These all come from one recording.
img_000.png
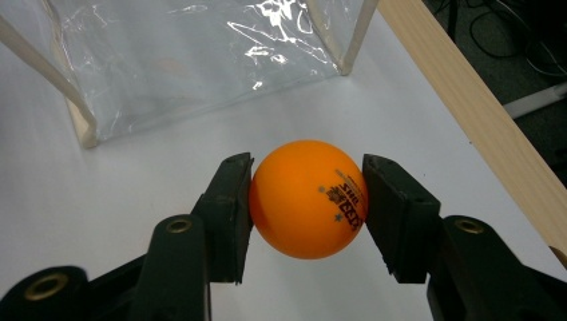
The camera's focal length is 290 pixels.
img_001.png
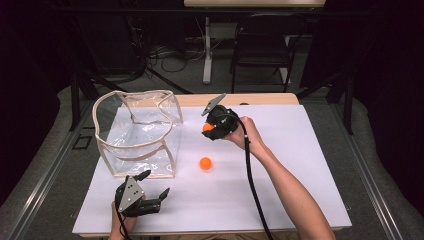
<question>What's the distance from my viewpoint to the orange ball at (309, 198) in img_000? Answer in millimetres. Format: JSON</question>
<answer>{"value_mm": 80}</answer>
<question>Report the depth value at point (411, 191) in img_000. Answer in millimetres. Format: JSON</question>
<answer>{"value_mm": 75}</answer>
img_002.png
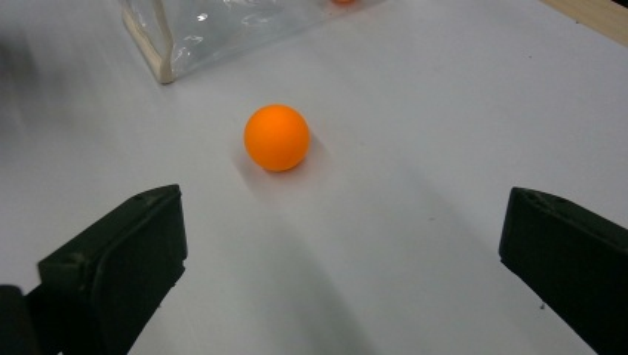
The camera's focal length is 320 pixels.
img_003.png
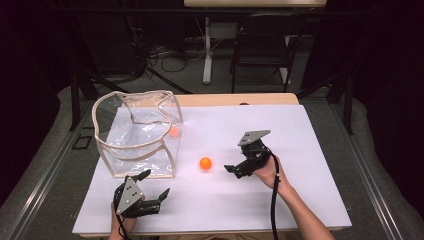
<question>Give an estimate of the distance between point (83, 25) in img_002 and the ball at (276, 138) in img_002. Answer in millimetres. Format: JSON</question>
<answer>{"value_mm": 244}</answer>
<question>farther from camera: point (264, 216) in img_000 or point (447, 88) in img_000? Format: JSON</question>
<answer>{"value": "point (447, 88) in img_000"}</answer>
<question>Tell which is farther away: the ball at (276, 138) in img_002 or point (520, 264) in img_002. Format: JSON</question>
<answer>{"value": "ball at (276, 138) in img_002"}</answer>
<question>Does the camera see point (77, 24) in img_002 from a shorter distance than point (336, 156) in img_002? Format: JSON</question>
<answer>{"value": false}</answer>
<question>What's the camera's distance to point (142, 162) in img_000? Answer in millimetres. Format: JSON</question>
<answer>{"value_mm": 230}</answer>
